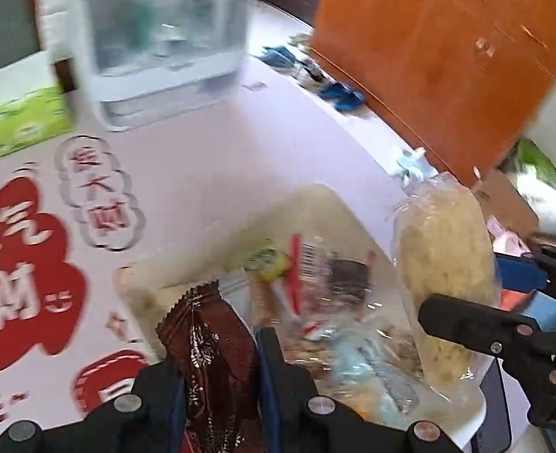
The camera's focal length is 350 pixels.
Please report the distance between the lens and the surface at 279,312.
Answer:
I'd estimate 344mm.
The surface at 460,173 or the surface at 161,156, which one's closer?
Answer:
The closer one is the surface at 161,156.
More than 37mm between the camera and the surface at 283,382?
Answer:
Yes.
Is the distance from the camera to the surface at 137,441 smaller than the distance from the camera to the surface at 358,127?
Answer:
Yes.
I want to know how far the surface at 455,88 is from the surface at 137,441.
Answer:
It's about 1842mm.
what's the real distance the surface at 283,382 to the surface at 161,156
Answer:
approx 436mm
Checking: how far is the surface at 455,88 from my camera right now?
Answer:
Around 1474mm.
